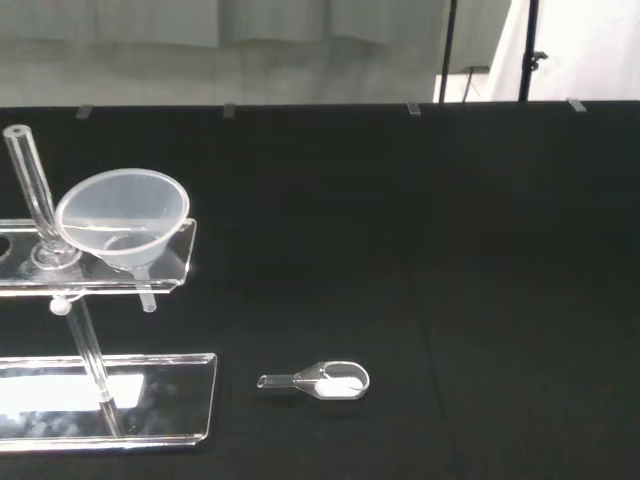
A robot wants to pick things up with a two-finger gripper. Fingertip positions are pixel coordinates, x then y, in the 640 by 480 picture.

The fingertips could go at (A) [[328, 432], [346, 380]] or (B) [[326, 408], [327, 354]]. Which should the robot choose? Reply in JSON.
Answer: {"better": "B", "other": "finger_hits_object"}

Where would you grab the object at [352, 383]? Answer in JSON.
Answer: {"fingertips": [[327, 404], [341, 355]]}

